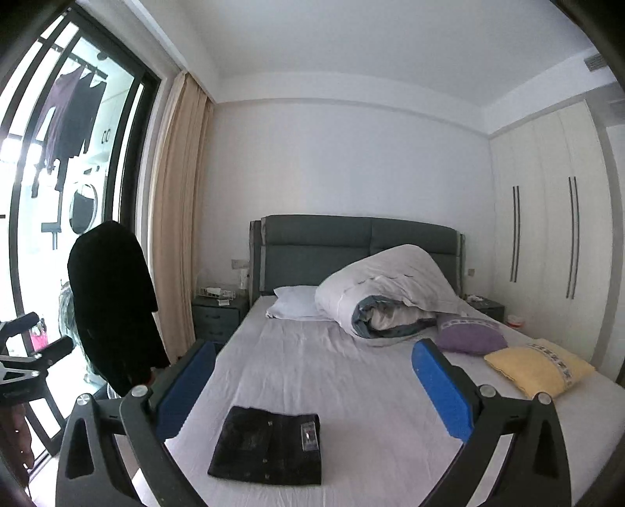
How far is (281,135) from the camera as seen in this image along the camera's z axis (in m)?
2.08

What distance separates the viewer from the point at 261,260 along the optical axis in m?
2.08

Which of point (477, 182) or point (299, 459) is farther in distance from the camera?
point (477, 182)

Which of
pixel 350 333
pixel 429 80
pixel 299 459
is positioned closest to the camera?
pixel 299 459

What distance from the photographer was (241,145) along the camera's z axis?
208.5cm

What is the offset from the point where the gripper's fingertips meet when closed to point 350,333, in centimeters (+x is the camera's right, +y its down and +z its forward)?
(18.9, 28.2, 99.6)

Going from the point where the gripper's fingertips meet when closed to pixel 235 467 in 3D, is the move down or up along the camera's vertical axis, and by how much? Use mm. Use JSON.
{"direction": "down", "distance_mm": 401}

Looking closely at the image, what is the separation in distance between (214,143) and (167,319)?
5.710 ft

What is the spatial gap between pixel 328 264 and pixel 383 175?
102.7cm

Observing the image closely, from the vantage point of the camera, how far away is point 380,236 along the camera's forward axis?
6.757ft

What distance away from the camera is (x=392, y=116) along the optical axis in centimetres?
206.5

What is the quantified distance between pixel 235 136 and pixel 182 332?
6.301 feet

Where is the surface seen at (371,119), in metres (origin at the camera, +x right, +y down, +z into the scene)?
(0.610, -1.515, 2.073)

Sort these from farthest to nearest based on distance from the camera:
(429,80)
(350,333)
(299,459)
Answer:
(429,80) → (350,333) → (299,459)

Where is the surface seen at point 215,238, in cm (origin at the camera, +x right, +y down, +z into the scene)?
(-93.4, -28.6, 218.6)

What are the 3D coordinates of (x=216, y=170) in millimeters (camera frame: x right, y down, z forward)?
(-939, -964, 2108)

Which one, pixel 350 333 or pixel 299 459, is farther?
pixel 350 333

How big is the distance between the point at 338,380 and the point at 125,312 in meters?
0.99

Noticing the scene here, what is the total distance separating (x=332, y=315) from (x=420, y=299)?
0.48 meters

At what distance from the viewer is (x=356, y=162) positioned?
6.976 feet

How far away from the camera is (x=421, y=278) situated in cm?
123.7

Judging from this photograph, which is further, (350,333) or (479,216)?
(479,216)

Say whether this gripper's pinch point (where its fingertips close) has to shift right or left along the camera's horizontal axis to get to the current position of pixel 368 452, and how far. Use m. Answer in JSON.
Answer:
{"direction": "right", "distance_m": 0.138}

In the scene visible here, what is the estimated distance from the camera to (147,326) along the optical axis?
1026 mm

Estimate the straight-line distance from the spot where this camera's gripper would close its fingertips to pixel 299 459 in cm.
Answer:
49.5

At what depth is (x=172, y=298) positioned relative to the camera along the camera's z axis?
1.68 m
